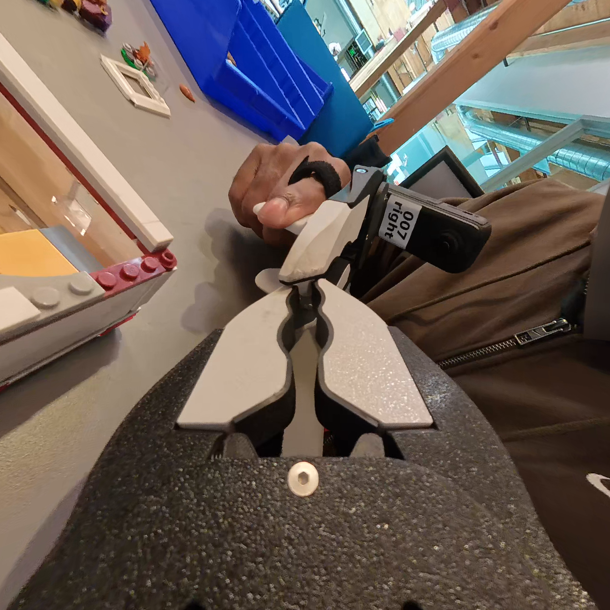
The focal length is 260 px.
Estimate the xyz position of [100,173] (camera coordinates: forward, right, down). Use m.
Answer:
(0.087, -0.069, -0.045)

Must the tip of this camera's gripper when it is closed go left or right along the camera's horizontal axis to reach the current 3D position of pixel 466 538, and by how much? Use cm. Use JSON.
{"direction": "right", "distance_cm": 2.7}

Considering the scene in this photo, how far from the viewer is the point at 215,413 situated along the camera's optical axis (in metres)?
0.066

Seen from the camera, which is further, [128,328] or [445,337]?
[445,337]

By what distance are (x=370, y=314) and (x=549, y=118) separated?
4074 mm

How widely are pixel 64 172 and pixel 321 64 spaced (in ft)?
3.099

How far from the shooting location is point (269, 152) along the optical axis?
0.195m

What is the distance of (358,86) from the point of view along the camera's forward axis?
14.291 ft

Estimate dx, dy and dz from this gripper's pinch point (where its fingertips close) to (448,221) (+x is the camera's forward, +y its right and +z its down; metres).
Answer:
(0.047, 0.108, -0.053)

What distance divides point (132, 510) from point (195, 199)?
23.1 cm

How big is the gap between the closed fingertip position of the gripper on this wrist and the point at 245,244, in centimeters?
13.0

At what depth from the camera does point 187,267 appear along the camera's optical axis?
0.182 metres

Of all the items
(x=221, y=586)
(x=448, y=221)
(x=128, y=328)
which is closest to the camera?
(x=221, y=586)

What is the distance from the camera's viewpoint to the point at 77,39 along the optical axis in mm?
211

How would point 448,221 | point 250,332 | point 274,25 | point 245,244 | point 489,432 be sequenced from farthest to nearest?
1. point 274,25
2. point 245,244
3. point 448,221
4. point 250,332
5. point 489,432

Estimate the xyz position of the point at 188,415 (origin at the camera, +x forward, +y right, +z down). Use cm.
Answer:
(6.5, -3.0, 2.8)

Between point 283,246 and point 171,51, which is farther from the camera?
point 171,51

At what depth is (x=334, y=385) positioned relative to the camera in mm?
73

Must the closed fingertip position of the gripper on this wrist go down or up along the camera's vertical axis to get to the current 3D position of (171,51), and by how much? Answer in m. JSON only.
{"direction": "up", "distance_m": 0.320}

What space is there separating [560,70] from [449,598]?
4.662 meters

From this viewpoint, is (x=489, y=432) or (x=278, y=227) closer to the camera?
(x=489, y=432)

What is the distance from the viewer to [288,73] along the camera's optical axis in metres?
0.478

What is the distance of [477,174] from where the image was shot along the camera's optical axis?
4.272 meters

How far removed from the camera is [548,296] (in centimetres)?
23.0

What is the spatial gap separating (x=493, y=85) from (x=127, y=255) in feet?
17.669

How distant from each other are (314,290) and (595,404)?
0.706 ft

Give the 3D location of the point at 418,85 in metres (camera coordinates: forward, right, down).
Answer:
(1.373, 0.610, -1.177)
